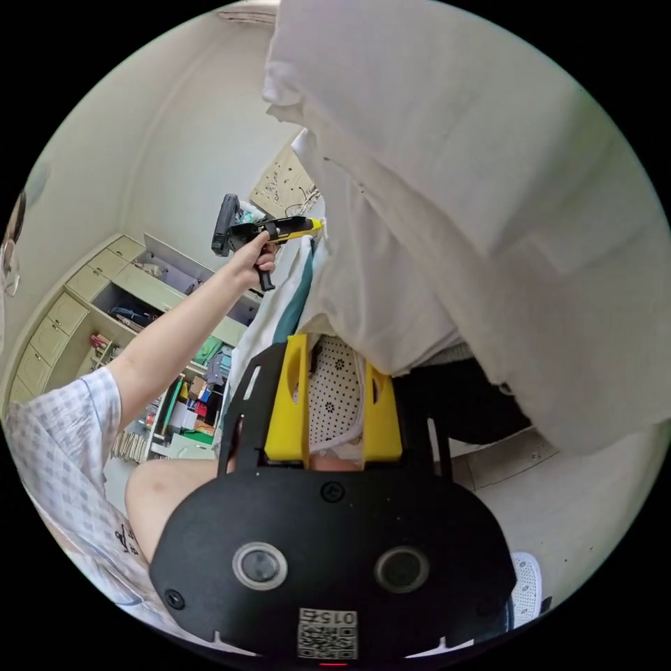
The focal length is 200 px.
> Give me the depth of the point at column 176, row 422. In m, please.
1.56
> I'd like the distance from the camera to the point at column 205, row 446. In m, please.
1.51
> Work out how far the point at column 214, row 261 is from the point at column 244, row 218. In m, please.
0.85
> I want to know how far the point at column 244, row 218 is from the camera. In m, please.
1.69
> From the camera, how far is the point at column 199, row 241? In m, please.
1.97
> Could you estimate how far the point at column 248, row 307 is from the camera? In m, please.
2.85
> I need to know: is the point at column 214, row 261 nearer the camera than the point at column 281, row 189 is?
no
